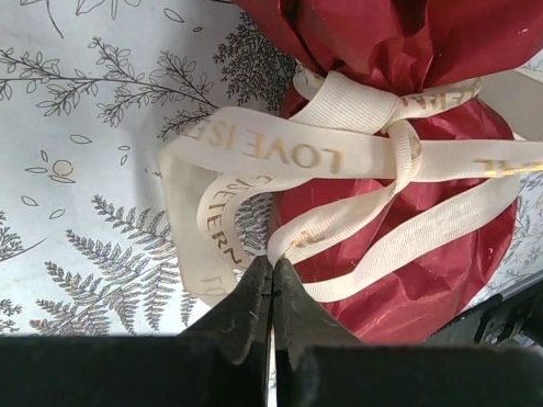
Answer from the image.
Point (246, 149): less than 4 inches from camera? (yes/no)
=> no
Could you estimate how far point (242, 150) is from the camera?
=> 6.0 inches
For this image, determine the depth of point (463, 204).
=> 7.7 inches
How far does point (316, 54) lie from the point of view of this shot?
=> 5.6 inches
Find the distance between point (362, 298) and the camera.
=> 8.4 inches
